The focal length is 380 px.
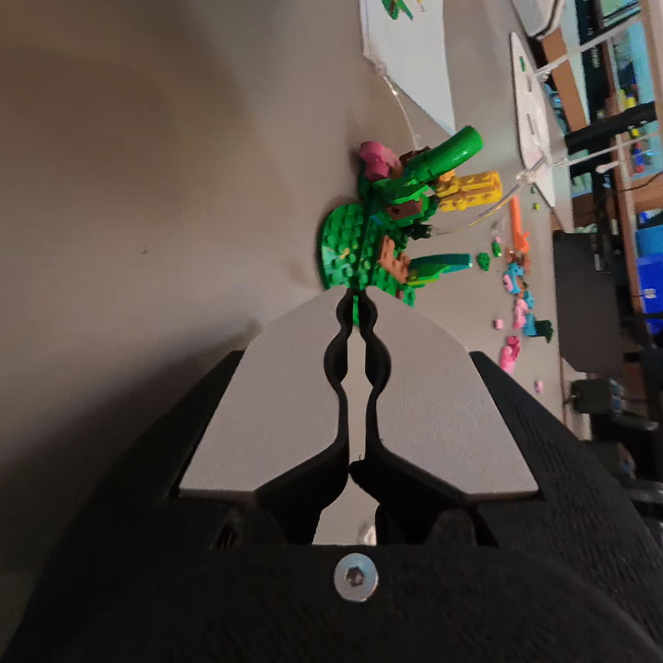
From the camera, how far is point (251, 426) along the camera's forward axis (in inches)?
3.08

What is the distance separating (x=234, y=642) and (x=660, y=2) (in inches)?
26.22

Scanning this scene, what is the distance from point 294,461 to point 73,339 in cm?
7.4

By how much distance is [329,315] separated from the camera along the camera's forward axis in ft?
0.36

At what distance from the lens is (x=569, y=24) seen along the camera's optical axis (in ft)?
2.27

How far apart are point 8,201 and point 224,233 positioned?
0.06m

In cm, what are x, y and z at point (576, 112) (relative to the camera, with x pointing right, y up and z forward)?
(49.2, 43.7, 70.0)

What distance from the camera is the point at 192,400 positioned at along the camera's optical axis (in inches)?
3.36

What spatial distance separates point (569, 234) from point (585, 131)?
288 mm

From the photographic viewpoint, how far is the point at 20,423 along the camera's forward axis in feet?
0.32

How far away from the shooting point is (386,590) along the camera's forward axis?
5.0 cm

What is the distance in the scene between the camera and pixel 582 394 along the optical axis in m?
0.52

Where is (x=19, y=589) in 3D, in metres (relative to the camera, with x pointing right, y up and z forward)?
(-0.069, -0.058, 0.094)

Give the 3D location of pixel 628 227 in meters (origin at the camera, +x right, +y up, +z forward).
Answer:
(1.328, 0.461, 1.567)

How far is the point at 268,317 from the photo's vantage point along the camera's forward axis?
6.01 inches

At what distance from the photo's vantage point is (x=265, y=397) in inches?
3.34

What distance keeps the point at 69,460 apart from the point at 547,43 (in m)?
0.83
